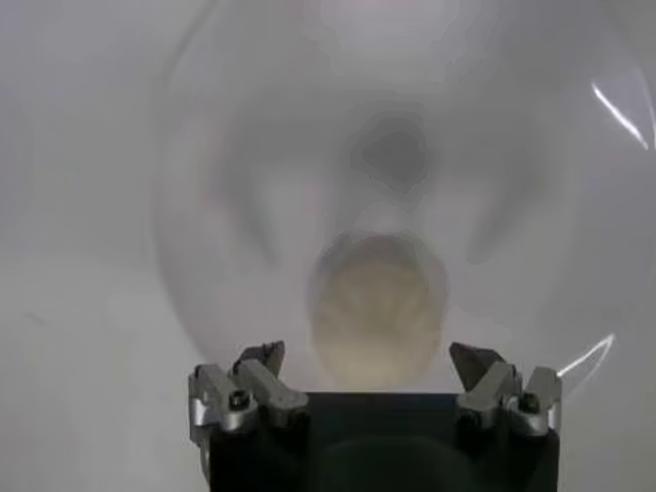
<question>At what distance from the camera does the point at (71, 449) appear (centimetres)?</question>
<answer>29.2</answer>
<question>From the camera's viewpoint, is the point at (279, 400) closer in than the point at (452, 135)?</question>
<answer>Yes.</answer>
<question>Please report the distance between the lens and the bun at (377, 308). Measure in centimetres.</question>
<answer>28.0</answer>
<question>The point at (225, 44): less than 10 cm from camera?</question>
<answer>No.</answer>
